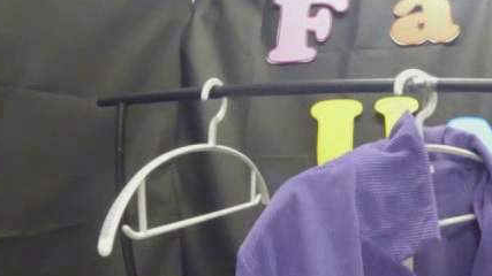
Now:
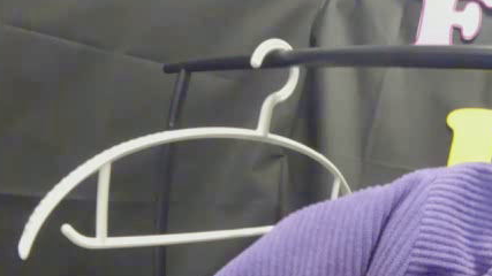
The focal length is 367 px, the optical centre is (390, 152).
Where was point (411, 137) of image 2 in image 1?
[282, 131]
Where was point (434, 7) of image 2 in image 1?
[290, 15]
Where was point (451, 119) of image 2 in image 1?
[314, 110]
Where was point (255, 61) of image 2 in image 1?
[203, 96]
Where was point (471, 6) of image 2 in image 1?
[323, 11]
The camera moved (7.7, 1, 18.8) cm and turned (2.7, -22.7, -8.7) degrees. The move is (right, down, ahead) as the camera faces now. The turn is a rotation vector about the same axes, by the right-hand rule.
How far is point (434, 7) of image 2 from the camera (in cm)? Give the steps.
Match in image 1: (290, 15)
Lens distortion: too large to triangulate
Depth by eye ≈ 114.2 cm
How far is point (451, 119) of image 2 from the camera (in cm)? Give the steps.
Match in image 1: (314, 110)
Lens distortion: too large to triangulate
Depth by eye ≈ 98.9 cm
